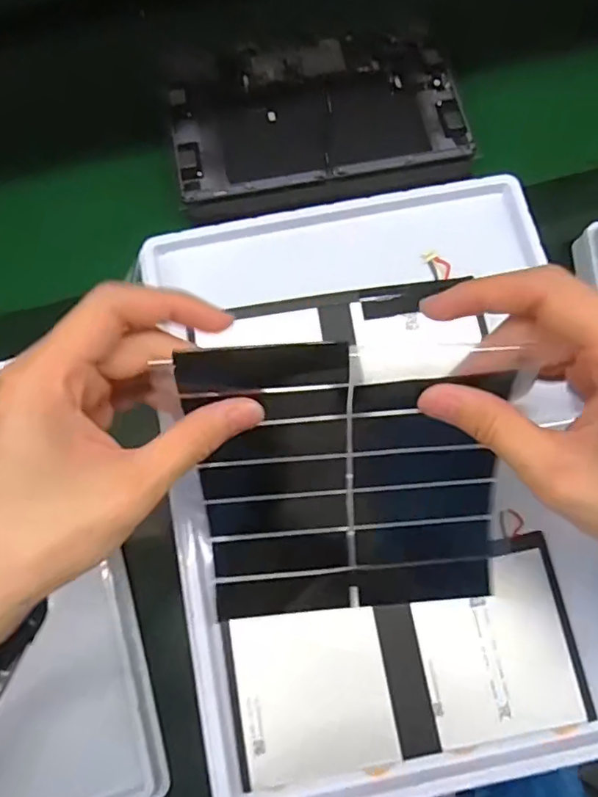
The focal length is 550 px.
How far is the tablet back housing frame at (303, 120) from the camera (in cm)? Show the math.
Edges: (173, 149), (460, 99)
Actual span ≈ 25.7 cm
Span in the image = √((460 - 173)² + (149 - 99)²) = 291 px
Distance from the camera = focal length · actual span / span in the image = 550 · 25.7 / 291 = 48.6 cm
